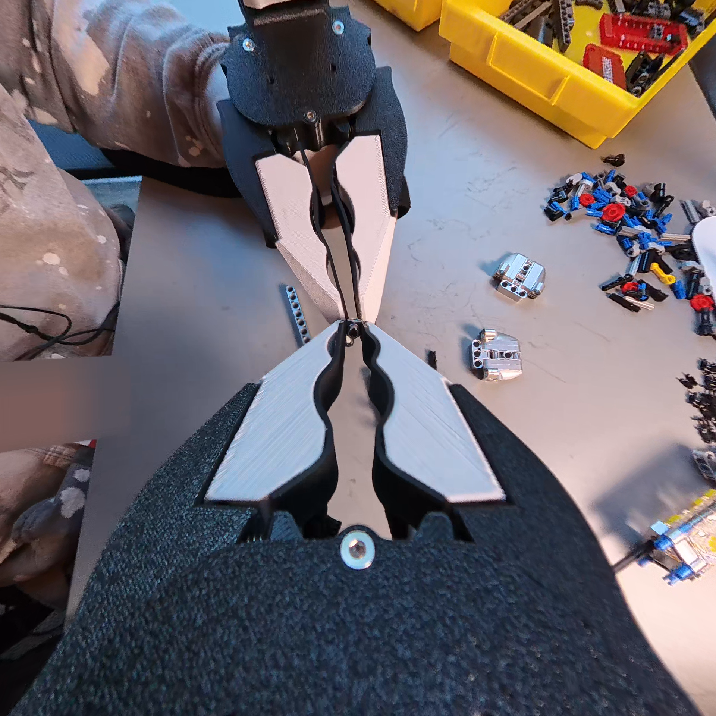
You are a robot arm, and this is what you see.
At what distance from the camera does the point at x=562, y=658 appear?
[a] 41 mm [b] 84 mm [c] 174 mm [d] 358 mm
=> a
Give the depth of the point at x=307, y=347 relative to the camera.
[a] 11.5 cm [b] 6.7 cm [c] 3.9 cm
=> a
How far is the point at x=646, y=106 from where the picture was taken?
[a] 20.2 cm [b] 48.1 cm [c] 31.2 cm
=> c
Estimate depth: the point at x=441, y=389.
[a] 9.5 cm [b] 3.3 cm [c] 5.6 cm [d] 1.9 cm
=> a
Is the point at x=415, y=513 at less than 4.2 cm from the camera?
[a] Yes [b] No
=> b
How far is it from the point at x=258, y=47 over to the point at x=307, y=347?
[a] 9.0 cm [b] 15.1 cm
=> b
